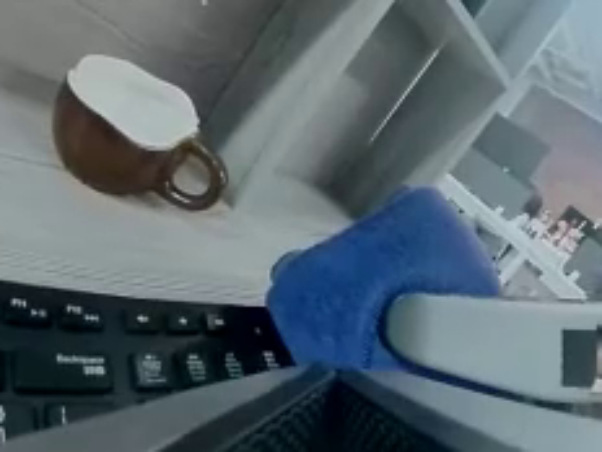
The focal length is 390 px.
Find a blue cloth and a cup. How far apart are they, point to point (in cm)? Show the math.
Blue cloth: pixel (416, 248), depth ≈ 16.1 cm
Cup: pixel (128, 125), depth ≈ 22.5 cm
Gap across the image ≈ 17.3 cm
Depth gap = 22.5 - 16.1 = 6.4 cm
Total distance = √(gap across the image² + depth gap²) = √(17.3² + 6.4²) = 18.4 cm
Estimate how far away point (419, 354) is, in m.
0.13
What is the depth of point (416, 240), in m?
0.16
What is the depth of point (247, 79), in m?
0.40
